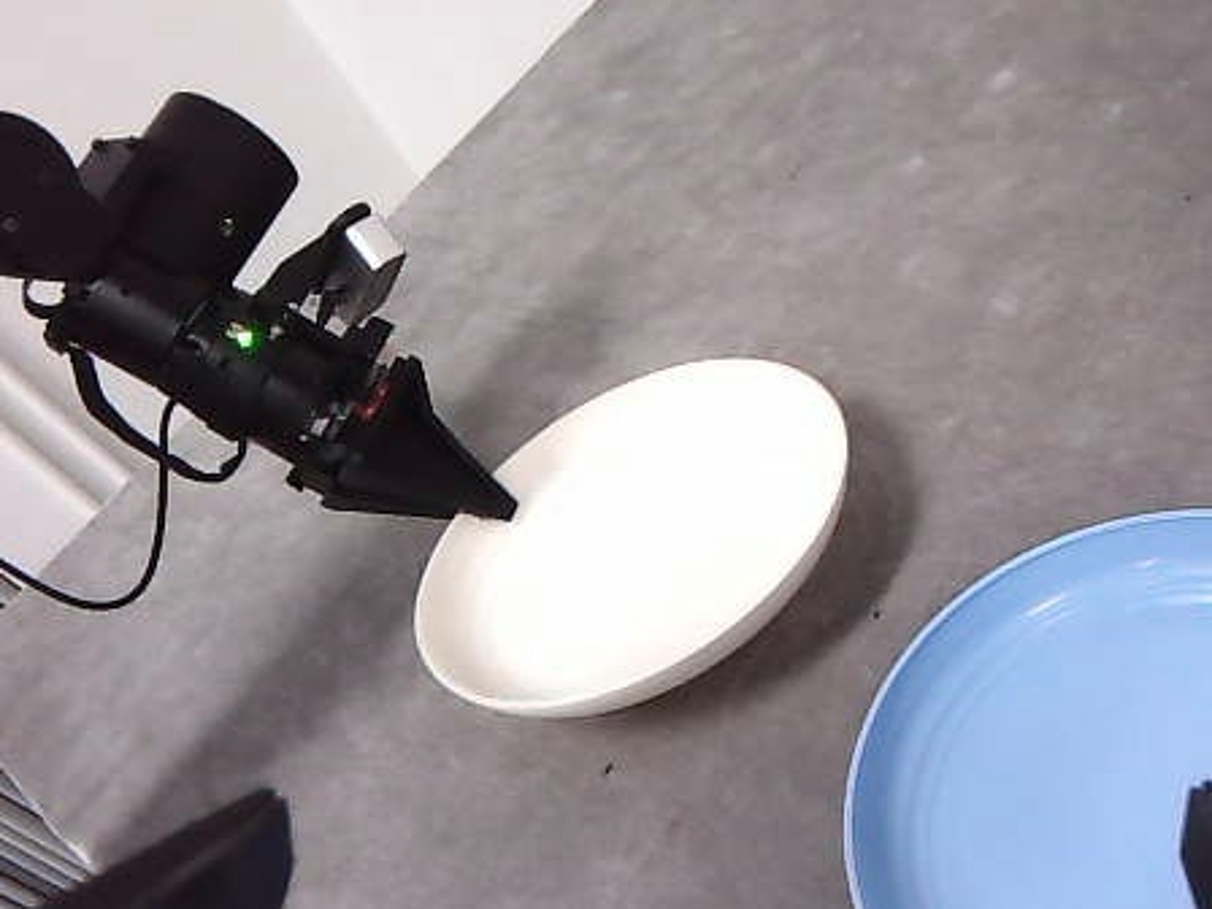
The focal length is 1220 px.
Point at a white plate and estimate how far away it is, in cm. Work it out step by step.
Pixel: (634, 553)
Edge pixels: (439, 682), (833, 401)
Apparent size = √((833 − 439)² + (682 − 401)²) = 484 px
Physical size ≈ 19.4 cm
Distance from the camera = focal length × physical size ÷ apparent size = 1220 × 19.4 ÷ 484 = 48.9 cm
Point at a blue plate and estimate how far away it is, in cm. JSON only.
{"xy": [1094, 807], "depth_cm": 37.8}
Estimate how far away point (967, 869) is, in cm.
38.0
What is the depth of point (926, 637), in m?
0.418
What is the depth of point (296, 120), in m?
1.411
